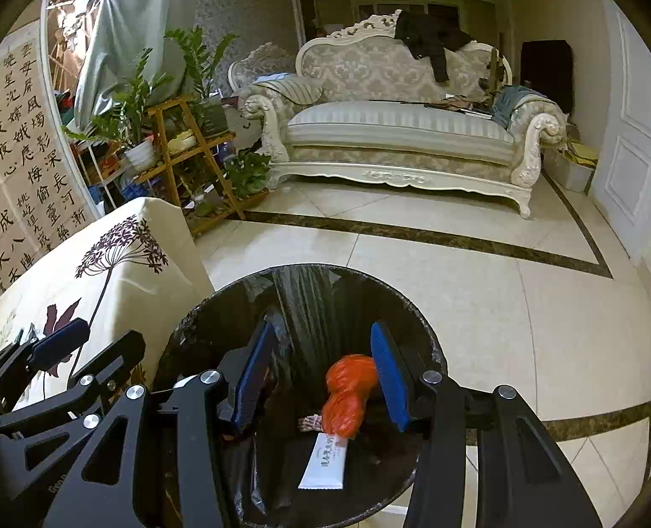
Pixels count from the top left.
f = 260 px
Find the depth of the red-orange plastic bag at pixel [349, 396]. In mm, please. 218 mm.
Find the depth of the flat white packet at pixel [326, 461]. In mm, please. 182 mm.
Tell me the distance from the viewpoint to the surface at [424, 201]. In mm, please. 1358 mm.
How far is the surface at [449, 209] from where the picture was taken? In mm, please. 1288 mm.
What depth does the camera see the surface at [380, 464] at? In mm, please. 177 mm.
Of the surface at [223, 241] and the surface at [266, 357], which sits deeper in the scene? The surface at [223, 241].
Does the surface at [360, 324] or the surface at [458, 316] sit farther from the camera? The surface at [458, 316].
